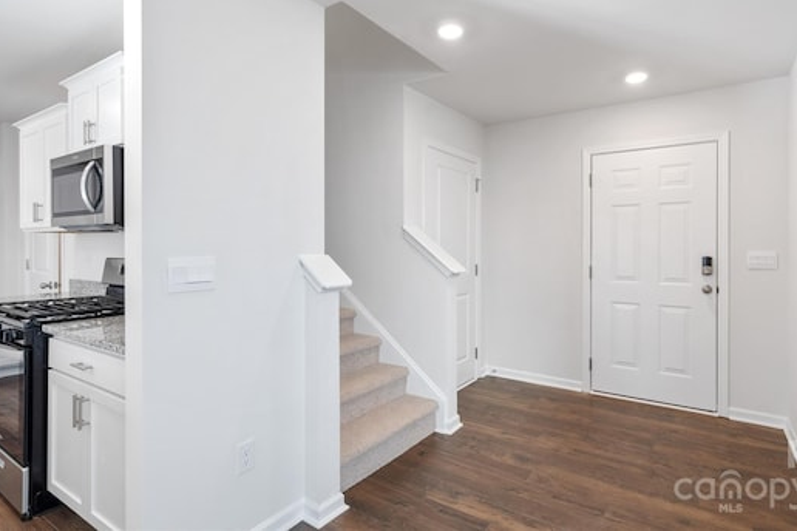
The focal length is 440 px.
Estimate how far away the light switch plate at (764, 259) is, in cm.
305.7
